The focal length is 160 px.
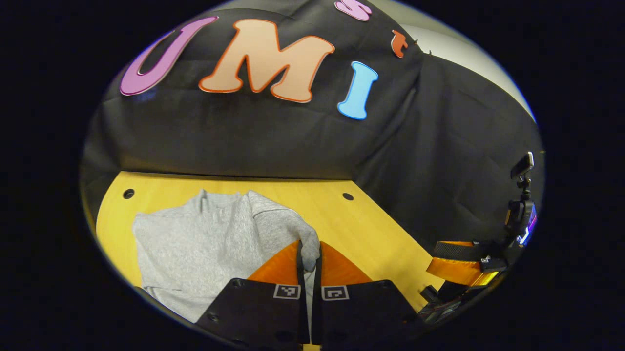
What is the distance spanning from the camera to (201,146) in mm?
363

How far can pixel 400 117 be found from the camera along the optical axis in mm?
583

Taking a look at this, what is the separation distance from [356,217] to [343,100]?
0.464 meters

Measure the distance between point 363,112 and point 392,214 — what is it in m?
0.594

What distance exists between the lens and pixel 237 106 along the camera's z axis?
0.341 m

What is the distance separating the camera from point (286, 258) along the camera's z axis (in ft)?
0.336

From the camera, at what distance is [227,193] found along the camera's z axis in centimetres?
42.8

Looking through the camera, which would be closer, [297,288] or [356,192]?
[297,288]

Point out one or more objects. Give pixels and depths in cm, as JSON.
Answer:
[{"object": "yellow table", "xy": [376, 229], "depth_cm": 48.3}, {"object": "grey sweatshirt", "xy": [195, 243], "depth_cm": 23.2}]

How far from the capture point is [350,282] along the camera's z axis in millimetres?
72

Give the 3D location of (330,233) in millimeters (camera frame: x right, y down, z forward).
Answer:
(52, 176, 418)

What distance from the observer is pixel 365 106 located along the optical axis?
51.7cm

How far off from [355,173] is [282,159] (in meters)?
0.362

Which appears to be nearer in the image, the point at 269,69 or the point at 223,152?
the point at 269,69

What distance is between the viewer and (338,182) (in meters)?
0.699

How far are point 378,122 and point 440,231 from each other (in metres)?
0.644

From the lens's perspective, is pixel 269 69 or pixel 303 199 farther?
pixel 303 199

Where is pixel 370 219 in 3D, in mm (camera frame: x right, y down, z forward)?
(213, 170, 525)
